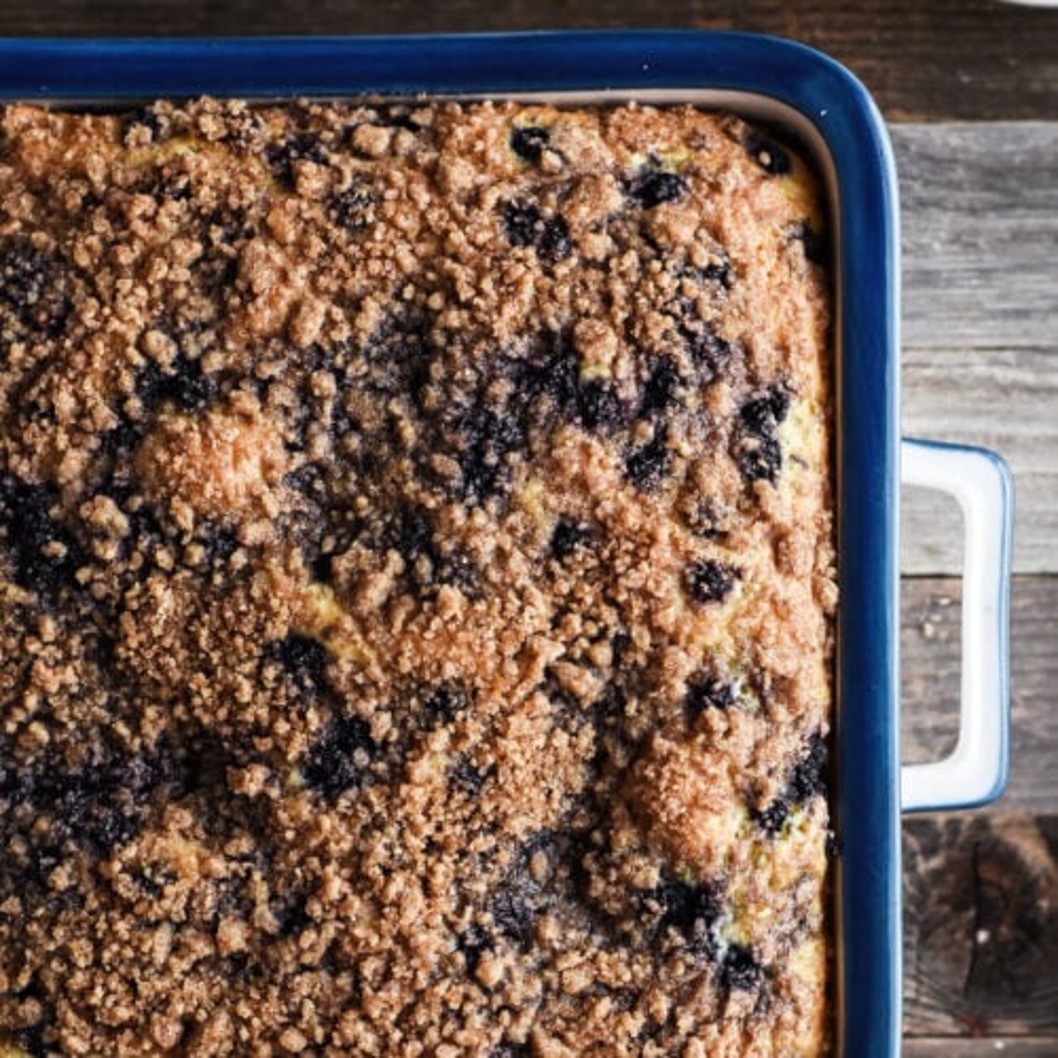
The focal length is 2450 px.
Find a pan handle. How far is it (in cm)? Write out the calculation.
Location: (980, 627)
Opposite edges: (968, 805), (972, 449)
Size in pixels = √((972 − 968)² + (805 − 449)²) = 356 px
Actual size ≈ 8.2 cm
Depth = focal length × actual size / size in pixels = 2450 × 8.2 / 356 = 56.4 cm
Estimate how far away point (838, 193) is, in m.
0.528
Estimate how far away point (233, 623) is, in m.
0.512
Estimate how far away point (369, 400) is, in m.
0.519
